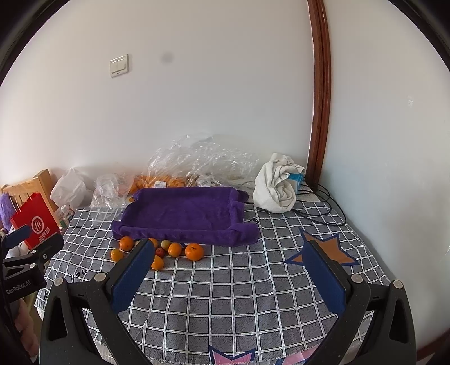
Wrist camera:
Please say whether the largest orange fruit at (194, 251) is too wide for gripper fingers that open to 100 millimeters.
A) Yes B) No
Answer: B
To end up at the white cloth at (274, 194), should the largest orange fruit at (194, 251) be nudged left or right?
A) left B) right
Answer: B
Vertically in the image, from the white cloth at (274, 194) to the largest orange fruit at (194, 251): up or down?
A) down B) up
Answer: A
